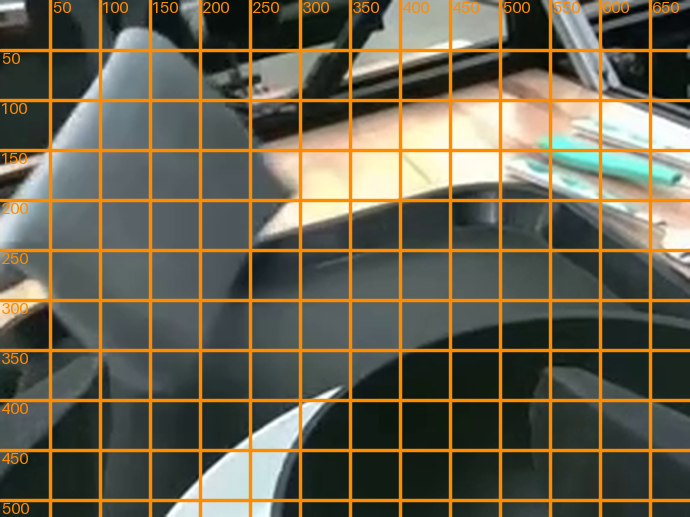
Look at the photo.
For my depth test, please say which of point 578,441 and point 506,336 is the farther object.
point 506,336

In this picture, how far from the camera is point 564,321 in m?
0.254

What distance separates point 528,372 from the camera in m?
0.259

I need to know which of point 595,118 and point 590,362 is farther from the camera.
point 595,118

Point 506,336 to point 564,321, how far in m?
0.018

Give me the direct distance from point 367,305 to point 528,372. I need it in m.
0.191

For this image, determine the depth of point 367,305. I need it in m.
0.444

